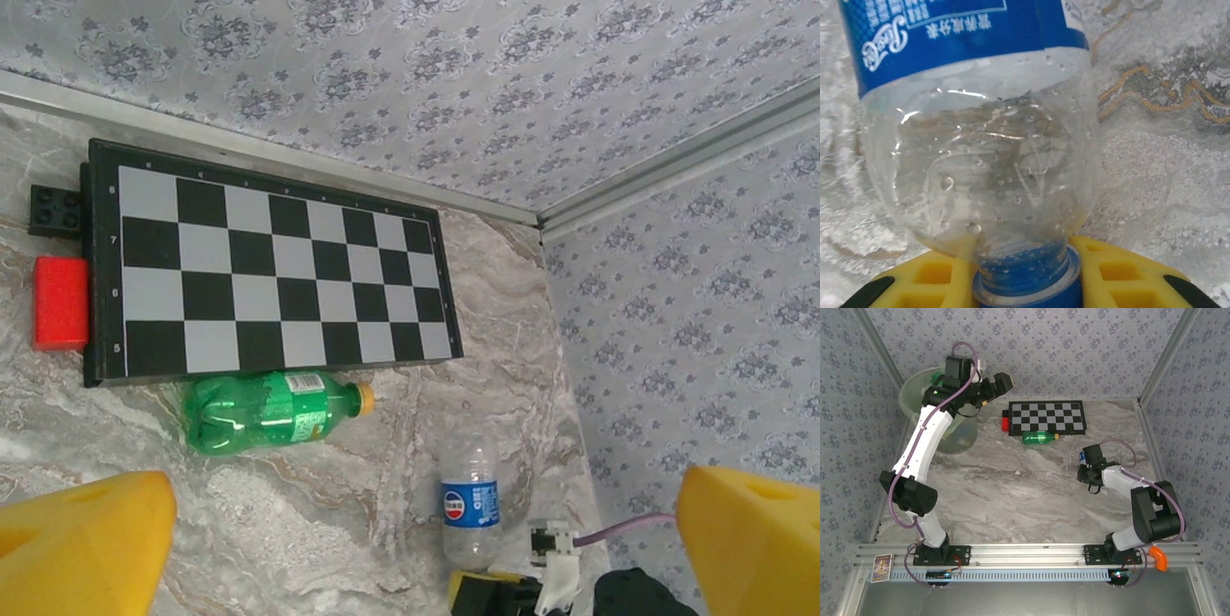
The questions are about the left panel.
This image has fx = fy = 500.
distance, fingertips to the red brick seen at 59,305 (inches) = 13.5
the green bottle seen at 263,411 vs the black brick seen at 55,210 nearest fingers = green bottle
